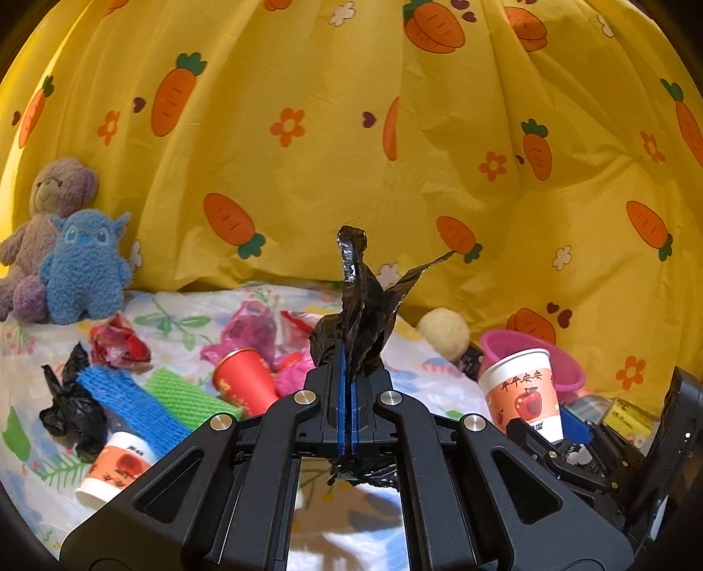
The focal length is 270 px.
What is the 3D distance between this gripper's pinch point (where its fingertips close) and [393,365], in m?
0.33

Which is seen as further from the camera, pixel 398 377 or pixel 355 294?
pixel 398 377

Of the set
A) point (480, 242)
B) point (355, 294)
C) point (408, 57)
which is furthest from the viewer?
point (480, 242)

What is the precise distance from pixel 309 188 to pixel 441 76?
0.43m

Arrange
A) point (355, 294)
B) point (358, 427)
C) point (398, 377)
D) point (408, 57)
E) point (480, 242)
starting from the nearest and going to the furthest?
point (358, 427) → point (355, 294) → point (398, 377) → point (408, 57) → point (480, 242)

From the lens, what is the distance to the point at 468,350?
2.195 ft

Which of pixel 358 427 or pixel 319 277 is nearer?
pixel 358 427

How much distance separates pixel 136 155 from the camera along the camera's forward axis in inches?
13.38

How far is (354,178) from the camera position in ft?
1.49

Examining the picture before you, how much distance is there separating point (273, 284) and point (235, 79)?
43.6 cm

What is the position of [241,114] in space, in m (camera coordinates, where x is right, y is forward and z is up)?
(-0.207, 0.420, 0.323)

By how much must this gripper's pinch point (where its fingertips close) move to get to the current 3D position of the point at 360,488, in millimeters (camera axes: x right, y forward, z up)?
(12, 71, -167)

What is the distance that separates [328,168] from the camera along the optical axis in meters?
0.45

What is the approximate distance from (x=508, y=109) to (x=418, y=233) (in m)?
0.41

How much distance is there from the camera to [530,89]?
383 mm

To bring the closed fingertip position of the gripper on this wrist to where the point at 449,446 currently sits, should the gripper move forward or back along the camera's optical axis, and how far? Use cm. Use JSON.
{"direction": "back", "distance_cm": 6.7}

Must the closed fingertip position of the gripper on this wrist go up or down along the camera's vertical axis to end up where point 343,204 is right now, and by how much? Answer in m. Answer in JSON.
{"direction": "up", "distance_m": 0.174}

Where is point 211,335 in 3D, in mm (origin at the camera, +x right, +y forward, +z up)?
(-217, 380, -87)

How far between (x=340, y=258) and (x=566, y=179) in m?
0.60

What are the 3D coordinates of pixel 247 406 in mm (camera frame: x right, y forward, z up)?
(-100, 232, -125)

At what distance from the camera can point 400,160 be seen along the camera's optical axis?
54.9 centimetres

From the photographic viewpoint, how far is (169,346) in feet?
1.06

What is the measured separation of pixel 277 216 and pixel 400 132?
1.093 ft

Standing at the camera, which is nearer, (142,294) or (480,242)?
(142,294)

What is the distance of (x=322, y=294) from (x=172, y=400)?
401mm

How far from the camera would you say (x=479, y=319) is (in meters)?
0.73

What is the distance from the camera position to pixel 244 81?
38.7 centimetres
